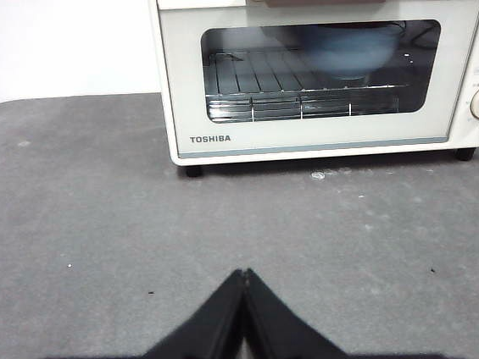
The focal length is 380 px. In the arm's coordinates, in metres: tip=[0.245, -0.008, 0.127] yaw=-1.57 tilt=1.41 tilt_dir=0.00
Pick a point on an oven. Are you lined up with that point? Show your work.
Oven: pixel (320, 80)
Going straight down, the gripper lands: below the image
Gap right in the image ≈ 0.075 m
Gap up in the image ≈ 0.293 m
Image right, in the arm's axes = (cos(yaw), sin(yaw)) = (cos(-1.57), sin(-1.57)) = (0.001, -1.000)
Image up, in the arm's axes = (-sin(yaw), cos(yaw)) = (1.000, 0.001)
Move = gap right * image right + gap up * image up = 0.075 * (0.001, -1.000) + 0.293 * (1.000, 0.001) = (0.293, -0.075) m
Goal = tip + move = (0.245, -0.008) + (0.293, -0.075) = (0.538, -0.083) m
Length of the move = sqrt(0.293^2 + (-0.075)^2) = 0.302 m
Lined up (within 0.02 m)? 0.302 >= 0.02, so no
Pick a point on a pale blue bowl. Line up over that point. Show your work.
Pale blue bowl: pixel (348, 49)
Going straight down, the gripper lands: below the image
Gap right in the image ≈ 0.098 m
Gap up in the image ≈ 0.291 m
Image right, in the arm's axes = (cos(yaw), sin(yaw)) = (cos(-1.57), sin(-1.57)) = (0.001, -1.000)
Image up, in the arm's axes = (-sin(yaw), cos(yaw)) = (1.000, 0.001)
Move = gap right * image right + gap up * image up = 0.098 * (0.001, -1.000) + 0.291 * (1.000, 0.001) = (0.291, -0.098) m
Goal = tip + move = (0.245, -0.008) + (0.291, -0.098) = (0.536, -0.106) m
Length of the move = sqrt(0.291^2 + (-0.098)^2) = 0.307 m
Lined up before moving (within 0.02 m)? 0.307 >= 0.02, so no
